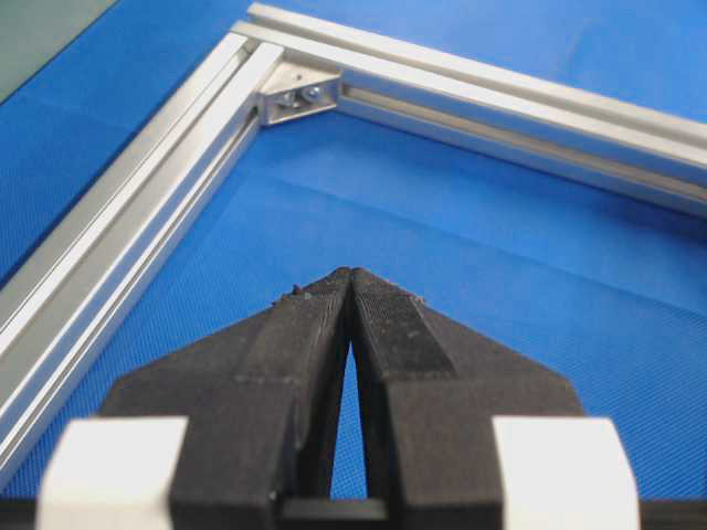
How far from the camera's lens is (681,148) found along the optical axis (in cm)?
28.4

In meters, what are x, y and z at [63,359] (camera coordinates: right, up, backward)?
(-0.092, -0.033, -0.232)

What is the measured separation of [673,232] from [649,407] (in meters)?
0.089

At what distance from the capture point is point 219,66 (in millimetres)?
327

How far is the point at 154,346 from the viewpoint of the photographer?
25.3 cm

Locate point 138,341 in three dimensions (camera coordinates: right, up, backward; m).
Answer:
(-0.073, -0.029, -0.254)

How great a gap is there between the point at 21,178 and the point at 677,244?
282mm

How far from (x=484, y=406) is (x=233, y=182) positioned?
24.6cm

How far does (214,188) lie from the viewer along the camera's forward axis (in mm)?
300

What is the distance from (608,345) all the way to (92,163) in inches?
8.97

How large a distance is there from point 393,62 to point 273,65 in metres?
0.056

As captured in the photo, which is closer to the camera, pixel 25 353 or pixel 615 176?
pixel 25 353

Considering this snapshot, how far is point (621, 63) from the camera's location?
379 millimetres

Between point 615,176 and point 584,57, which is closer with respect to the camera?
point 615,176

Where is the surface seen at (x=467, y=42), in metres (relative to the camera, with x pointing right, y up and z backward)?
(0.069, 0.120, -0.386)

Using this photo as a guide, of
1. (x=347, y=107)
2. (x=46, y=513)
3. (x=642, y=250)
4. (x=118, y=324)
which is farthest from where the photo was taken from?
(x=347, y=107)

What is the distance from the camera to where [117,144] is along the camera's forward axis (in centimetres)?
32.0

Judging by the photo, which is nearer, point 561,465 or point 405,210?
point 561,465

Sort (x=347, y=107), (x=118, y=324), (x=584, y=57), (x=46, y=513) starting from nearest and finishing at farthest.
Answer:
(x=46, y=513) < (x=118, y=324) < (x=347, y=107) < (x=584, y=57)

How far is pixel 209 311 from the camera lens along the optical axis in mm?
263

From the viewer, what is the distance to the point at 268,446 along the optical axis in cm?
6.8

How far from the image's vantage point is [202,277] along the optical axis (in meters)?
0.273

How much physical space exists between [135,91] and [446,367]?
300 millimetres
